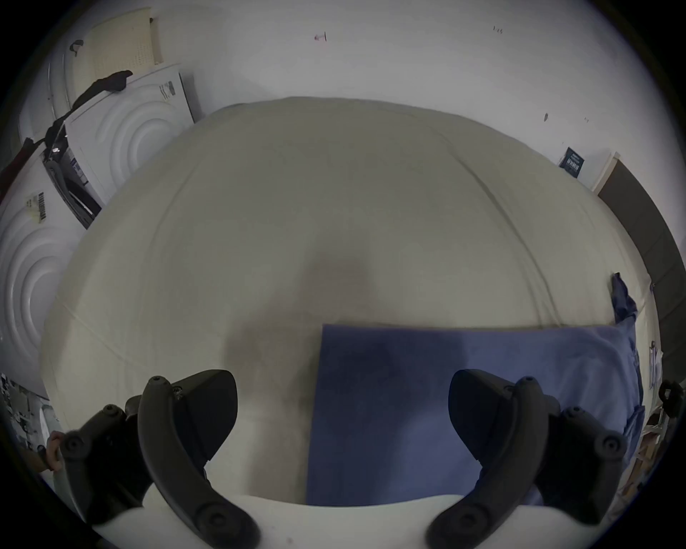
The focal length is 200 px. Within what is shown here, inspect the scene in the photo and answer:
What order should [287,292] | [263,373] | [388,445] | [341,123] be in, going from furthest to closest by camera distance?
[341,123]
[287,292]
[263,373]
[388,445]

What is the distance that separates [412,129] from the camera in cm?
33.1

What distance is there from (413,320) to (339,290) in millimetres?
57

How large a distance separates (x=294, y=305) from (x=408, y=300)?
0.082m

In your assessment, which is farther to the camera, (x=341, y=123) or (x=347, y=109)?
(x=347, y=109)

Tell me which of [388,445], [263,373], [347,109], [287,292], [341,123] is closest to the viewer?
[388,445]

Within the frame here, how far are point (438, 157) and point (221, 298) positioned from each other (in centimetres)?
34.0

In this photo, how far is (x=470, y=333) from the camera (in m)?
0.126

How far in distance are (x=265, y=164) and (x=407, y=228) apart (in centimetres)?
20.9

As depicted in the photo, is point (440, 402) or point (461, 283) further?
point (461, 283)

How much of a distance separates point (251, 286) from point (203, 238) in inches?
3.45

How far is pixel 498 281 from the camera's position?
148 mm

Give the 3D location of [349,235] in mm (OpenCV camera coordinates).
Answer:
(5, -34, 171)

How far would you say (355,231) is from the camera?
0.174 m

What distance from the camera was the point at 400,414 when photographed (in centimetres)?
10.1

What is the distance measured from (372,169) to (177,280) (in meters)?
0.247

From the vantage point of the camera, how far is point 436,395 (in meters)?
0.106

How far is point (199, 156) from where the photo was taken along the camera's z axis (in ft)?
0.923

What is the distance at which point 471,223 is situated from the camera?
0.184 metres

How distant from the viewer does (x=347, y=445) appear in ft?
0.303

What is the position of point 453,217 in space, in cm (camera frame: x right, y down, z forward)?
(11.6, -6.0, 18.7)

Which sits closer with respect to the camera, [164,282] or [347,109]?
[164,282]

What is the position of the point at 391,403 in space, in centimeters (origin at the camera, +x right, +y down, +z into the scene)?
(2.9, 7.8, 10.5)
